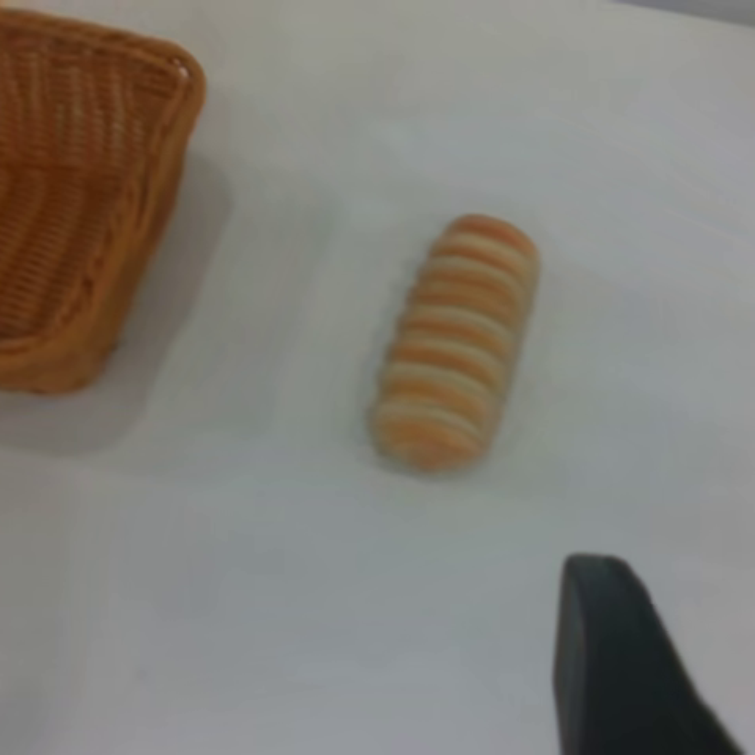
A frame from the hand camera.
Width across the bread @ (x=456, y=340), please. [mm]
Around 62 millimeters.
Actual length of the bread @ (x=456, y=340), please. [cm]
Around 14.1 centimeters.
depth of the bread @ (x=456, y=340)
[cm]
Around 46.8 centimeters.
